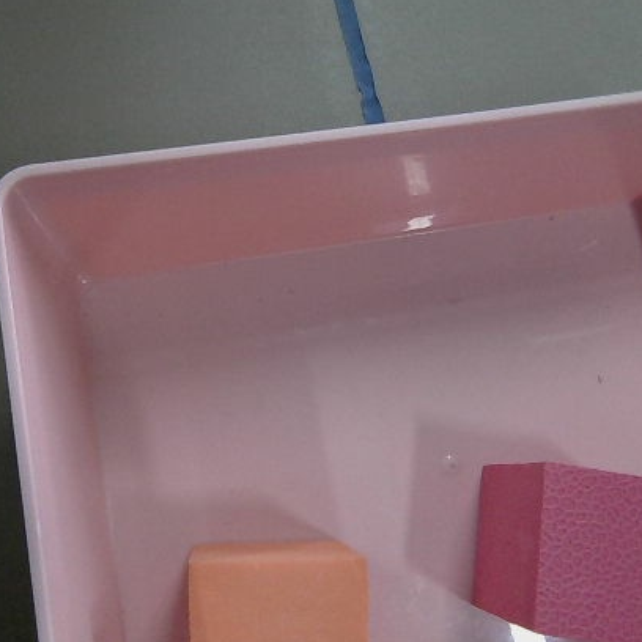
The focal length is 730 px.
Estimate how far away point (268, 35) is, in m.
0.374
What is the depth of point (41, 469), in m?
0.226
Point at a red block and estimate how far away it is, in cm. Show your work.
Position in the image: (584, 549)
Endpoints: (577, 637), (598, 470)
Apparent span = √((598 - 577)² + (637 - 470)²) = 168 px
Physical span ≈ 6.1 cm
Depth = focal length × physical span / apparent span = 730 × 6.1 / 168 = 26.5 cm
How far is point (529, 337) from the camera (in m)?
0.352
